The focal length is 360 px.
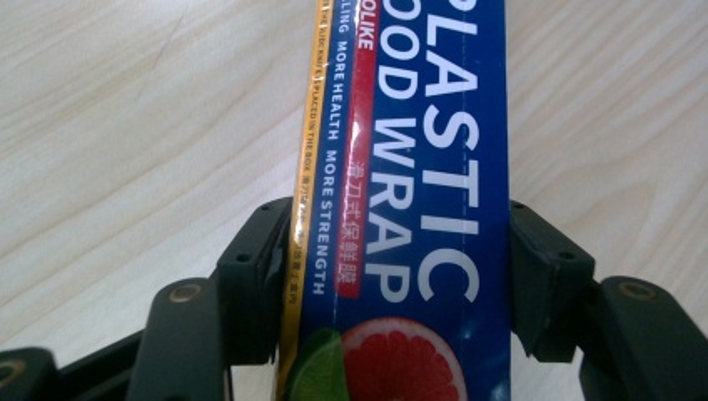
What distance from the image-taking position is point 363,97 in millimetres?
73

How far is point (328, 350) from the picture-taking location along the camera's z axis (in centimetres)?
6.1

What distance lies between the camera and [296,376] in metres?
0.060

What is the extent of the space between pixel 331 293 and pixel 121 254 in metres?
0.097

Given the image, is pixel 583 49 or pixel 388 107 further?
pixel 583 49

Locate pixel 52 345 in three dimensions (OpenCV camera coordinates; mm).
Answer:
(-98, 47, 116)

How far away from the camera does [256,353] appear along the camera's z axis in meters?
0.070

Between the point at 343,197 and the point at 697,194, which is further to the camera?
the point at 697,194

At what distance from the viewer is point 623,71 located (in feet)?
0.512

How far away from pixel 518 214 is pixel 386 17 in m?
0.052

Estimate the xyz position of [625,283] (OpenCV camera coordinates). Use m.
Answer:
(0.050, 0.015, 0.066)

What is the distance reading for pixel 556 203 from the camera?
141 mm

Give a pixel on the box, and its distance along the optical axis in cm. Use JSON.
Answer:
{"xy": [434, 167], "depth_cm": 7.1}

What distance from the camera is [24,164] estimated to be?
5.01 inches

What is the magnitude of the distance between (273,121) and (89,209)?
71 mm

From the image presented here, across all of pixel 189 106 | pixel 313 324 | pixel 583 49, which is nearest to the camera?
pixel 313 324

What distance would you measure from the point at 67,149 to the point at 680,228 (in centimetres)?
23.5

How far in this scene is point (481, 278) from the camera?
6.9 centimetres
